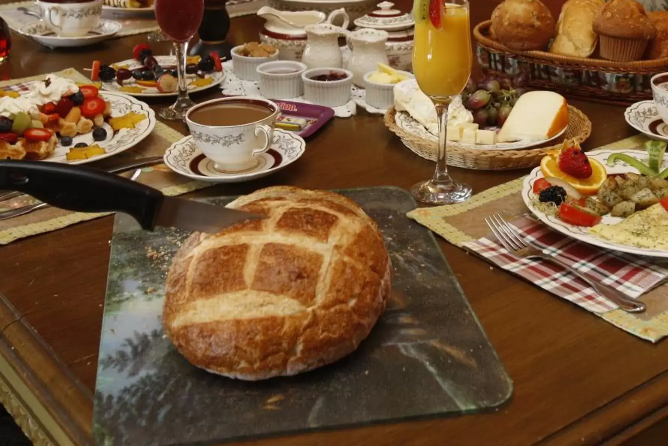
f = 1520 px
Of the plaid cloth napkin at (x=573, y=250) and the round bread loaf at (x=279, y=286), the lower depth value goes to the round bread loaf.
The round bread loaf at (x=279, y=286) has a width of 0.18 meters.
Checking the glass of orange juice at (x=442, y=83) against the silver knife at (x=110, y=197), the farther from the camera turns out to be the glass of orange juice.
